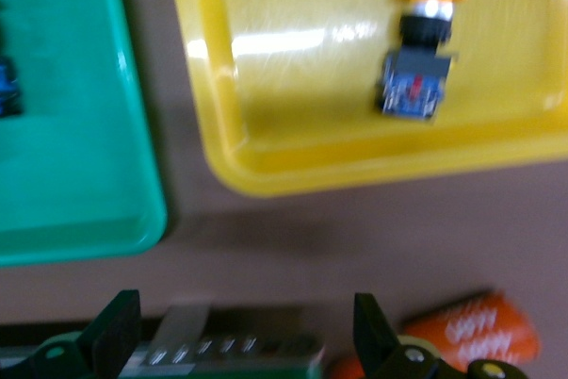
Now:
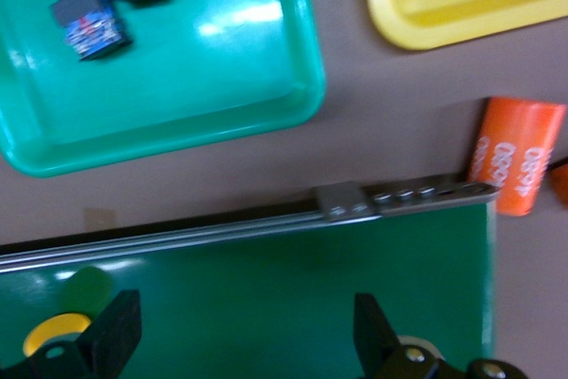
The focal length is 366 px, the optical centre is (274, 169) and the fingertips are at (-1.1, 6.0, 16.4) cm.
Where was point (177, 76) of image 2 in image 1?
[29, 186]
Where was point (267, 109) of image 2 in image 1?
[113, 231]
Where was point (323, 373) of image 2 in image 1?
out of view
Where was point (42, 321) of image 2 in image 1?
out of view
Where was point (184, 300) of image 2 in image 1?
out of view
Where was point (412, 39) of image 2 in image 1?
[245, 184]
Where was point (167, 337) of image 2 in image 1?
out of view
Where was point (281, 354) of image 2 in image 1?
out of view
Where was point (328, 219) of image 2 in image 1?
[146, 364]
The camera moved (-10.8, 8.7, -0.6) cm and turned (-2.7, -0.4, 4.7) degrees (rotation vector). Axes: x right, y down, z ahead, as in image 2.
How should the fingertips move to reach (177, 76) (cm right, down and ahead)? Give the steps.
In image 1: (29, 186)
Lens distortion: small
With the camera's turn undone = (29, 186) rotated by (2.7, 0.4, -4.7) degrees = (35, 188)
Parallax in x = 35 - 177 = -142 px
Pixels from centre = 35 - 274 = -239 px
Depth = (focal length × move right - pixels from centre × move ahead) / parallax = (366 × (-10.8) - (-239) × (-0.6)) / (-142) = (-3952.8 - 143.4) / (-142) = -4096.2 / (-142) = 28.8 cm
Right of the camera = (x - centre x) × depth / focal length = (177 - 274) × 28.8 / 366 = -7.6 cm
Down from the camera = (y - centre y) × depth / focal length = (76 - 169) × 28.8 / 366 = -7.3 cm
Offset = (right, down, depth) - fingertips = (-7.6, -7.3, 28.8) - (-1.1, 6.0, 16.4) = (-6.5, -13.3, 12.4) cm
If I closed now, would that point be between the fingertips? no
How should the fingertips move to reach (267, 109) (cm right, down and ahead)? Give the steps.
In image 1: (113, 231)
Lens distortion: small
With the camera's turn undone = (113, 231) rotated by (2.7, 0.4, -4.7) degrees = (122, 226)
Parallax in x = 122 - 267 = -145 px
Pixels from centre = 122 - 274 = -152 px
Depth = (focal length × move right - pixels from centre × move ahead) / parallax = (366 × (-10.8) - (-152) × (-0.6)) / (-145) = (-3952.8 - 91.2) / (-145) = -4044 / (-145) = 27.9 cm
Right of the camera = (x - centre x) × depth / focal length = (267 - 274) × 27.9 / 366 = -0.5 cm
Down from the camera = (y - centre y) × depth / focal length = (109 - 169) × 27.9 / 366 = -4.6 cm
Offset = (right, down, depth) - fingertips = (-0.5, -4.6, 27.9) - (-1.1, 6.0, 16.4) = (0.6, -10.6, 11.5) cm
If I closed now, would that point be between the fingertips? no
